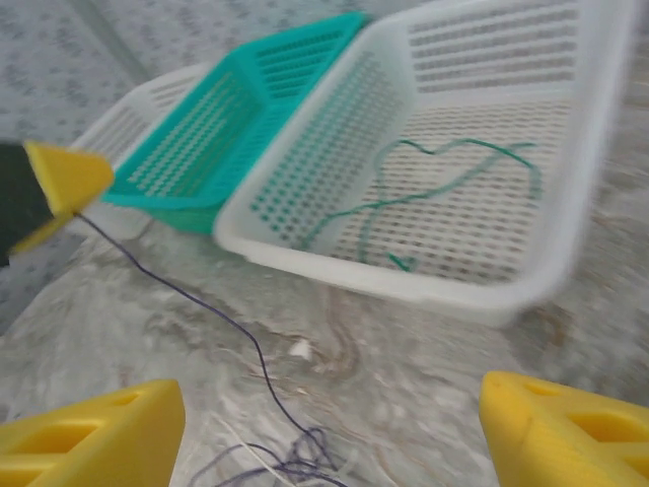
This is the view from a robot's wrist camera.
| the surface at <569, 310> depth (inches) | 11 |
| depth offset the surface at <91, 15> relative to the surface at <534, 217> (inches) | 15 |
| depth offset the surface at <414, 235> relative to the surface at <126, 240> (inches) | -10 |
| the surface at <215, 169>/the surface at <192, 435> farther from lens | surface at <215, 169> |
